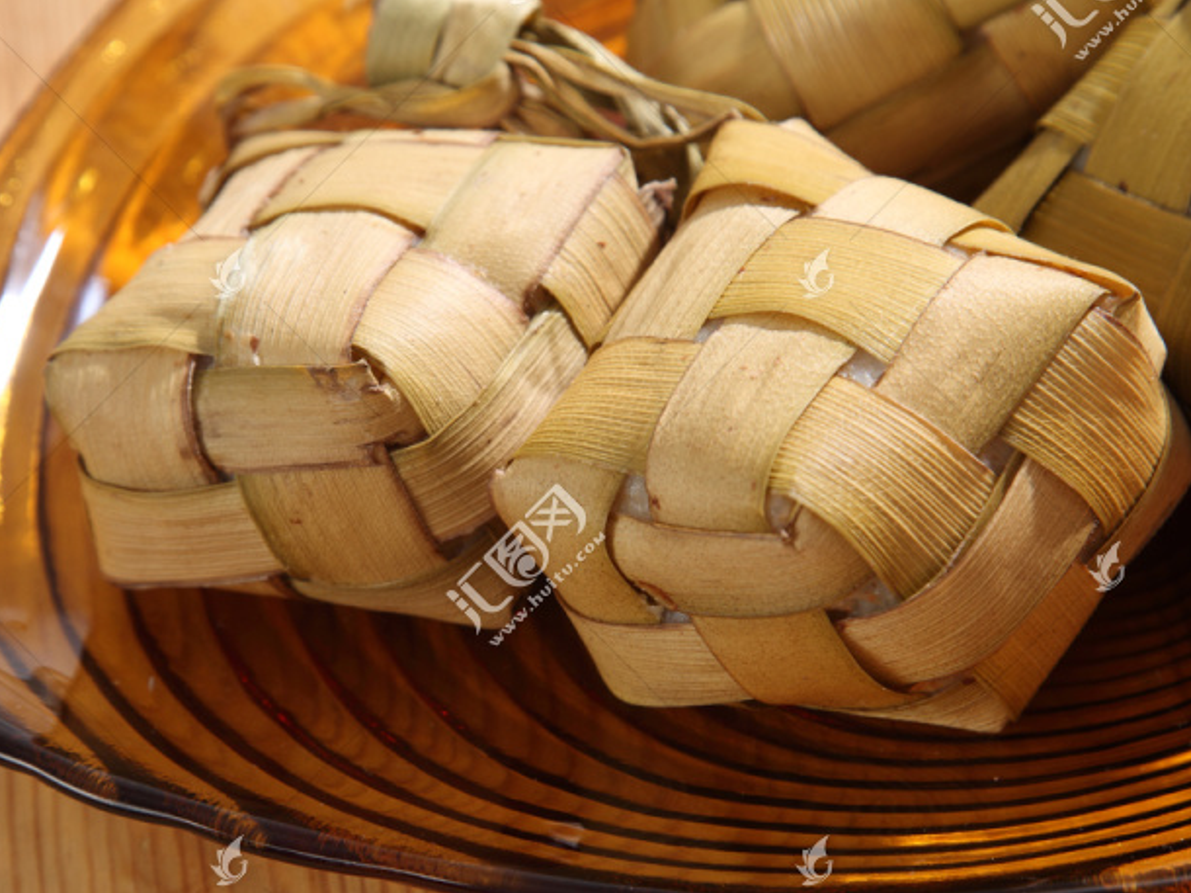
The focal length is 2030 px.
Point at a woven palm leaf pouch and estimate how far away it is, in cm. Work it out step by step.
Location: (852, 450)
Edges: (500, 509), (1168, 403)
Size in the image = sqrt((1168 - 500)**2 + (509 - 403)**2) = 676 px
Physical size ~ 8.0 cm
Distance from the camera = focal length * physical size / size in the image = 2030 * 8.0 / 676 = 24.0 cm
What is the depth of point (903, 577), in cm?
23.5
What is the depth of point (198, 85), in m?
0.33
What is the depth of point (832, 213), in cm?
25.0
